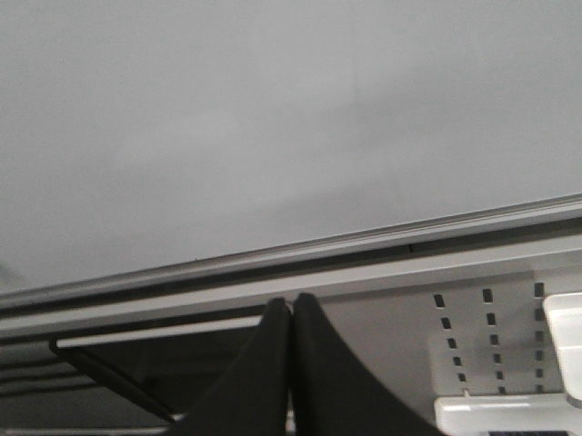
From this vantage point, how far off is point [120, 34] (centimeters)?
24.1 cm
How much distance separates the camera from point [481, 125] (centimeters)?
26.5 cm
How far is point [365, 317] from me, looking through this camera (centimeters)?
43.7 cm
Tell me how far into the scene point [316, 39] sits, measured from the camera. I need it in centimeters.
23.6 cm
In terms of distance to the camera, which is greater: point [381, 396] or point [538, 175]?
Point [538, 175]
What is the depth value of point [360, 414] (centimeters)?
6.6 cm
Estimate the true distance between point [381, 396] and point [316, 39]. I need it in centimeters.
20.3 cm
